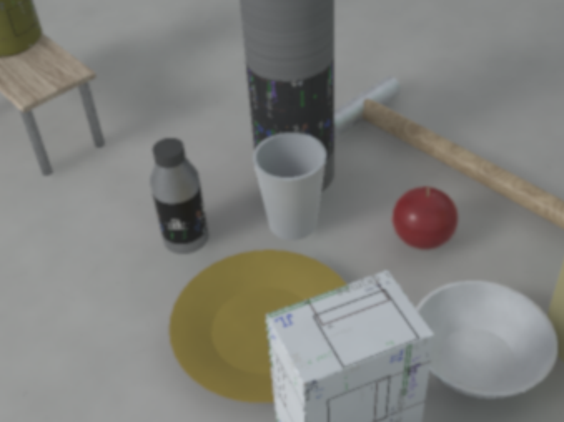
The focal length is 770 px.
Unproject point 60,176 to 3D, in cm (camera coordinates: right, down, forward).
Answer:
(-26.0, -4.0, 88.4)

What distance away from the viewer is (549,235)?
78.1 cm

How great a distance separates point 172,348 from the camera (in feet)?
2.23

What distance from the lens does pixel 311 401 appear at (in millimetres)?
490

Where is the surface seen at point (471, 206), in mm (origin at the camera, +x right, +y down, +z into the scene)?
(198, -4, 815)

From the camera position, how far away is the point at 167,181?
0.72 meters

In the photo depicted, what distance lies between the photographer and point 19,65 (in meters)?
0.86

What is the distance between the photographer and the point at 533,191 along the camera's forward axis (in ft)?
2.60

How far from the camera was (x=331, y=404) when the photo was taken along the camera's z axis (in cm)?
50.3

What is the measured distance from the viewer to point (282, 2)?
0.67m

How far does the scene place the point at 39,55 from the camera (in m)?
0.87
